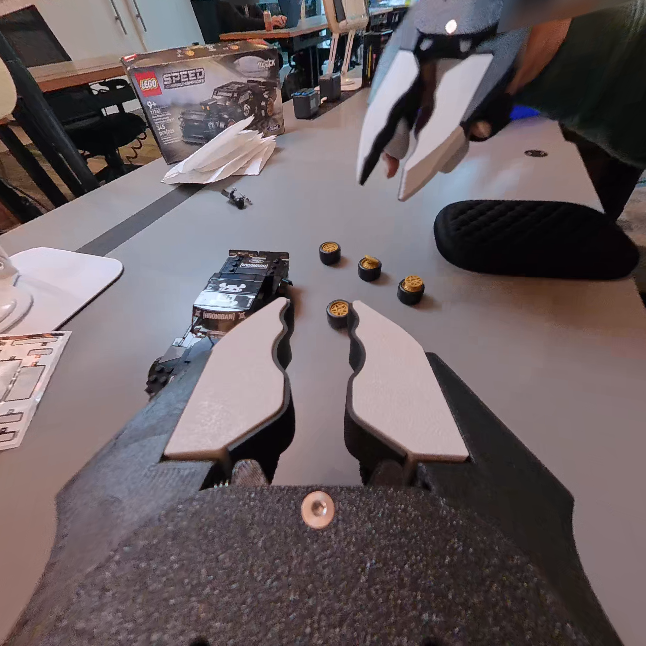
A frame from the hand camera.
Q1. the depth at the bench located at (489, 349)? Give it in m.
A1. 0.22 meters

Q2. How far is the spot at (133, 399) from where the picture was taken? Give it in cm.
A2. 21 centimeters

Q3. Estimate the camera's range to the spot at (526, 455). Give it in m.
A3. 0.06 meters

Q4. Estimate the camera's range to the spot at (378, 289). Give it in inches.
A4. 11 inches

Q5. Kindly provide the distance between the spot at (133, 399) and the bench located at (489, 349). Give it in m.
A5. 0.28 meters

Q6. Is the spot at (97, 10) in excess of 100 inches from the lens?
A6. Yes

